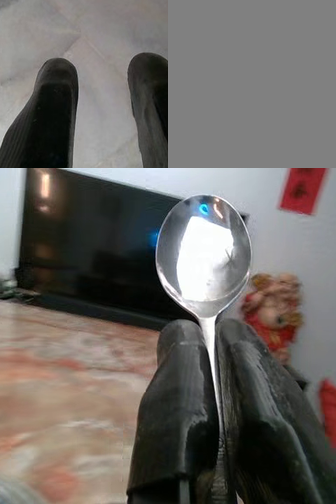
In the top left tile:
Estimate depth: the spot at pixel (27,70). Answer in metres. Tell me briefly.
It's 0.676 m away.

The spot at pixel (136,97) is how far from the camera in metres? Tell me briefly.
0.089 m or so.

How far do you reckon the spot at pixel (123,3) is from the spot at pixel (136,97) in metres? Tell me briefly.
I get 0.582 m.

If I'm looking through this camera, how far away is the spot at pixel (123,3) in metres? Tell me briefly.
Somewhere near 0.629 m.

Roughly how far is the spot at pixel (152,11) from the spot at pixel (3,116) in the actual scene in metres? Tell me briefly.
roughly 0.464 m

